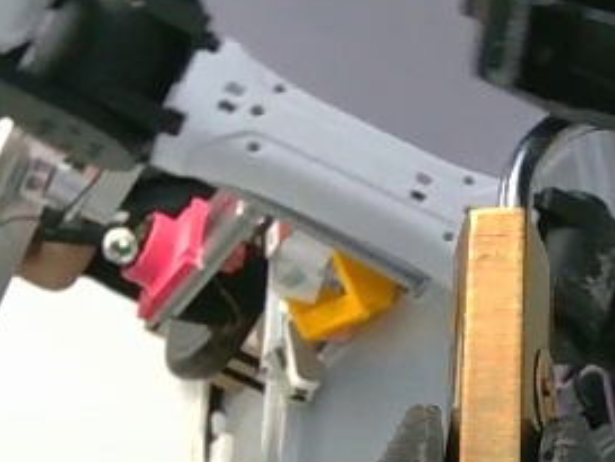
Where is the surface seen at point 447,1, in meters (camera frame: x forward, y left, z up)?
(0.786, -0.112, 0.182)

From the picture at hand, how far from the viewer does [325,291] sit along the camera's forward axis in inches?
39.03

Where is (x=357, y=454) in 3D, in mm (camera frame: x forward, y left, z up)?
(900, -46, -204)

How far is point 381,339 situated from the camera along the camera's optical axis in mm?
962

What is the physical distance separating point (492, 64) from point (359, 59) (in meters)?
0.63

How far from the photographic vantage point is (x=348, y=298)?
97.3 cm

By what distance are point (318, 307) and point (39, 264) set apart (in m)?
0.76

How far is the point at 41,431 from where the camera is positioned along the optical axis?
3.02 metres

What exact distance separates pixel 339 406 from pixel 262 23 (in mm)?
376

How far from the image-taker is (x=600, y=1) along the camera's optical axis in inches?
7.74

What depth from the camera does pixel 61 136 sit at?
516 mm

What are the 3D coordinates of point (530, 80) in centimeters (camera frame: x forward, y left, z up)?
(20.6, -4.7, 3.2)

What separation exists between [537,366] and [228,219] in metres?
1.40

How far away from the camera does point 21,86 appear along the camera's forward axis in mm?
486

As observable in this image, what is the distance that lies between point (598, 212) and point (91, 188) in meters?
0.61

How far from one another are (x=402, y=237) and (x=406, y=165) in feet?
0.13

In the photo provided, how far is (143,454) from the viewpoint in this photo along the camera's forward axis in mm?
3150

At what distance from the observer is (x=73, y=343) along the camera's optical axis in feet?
10.76
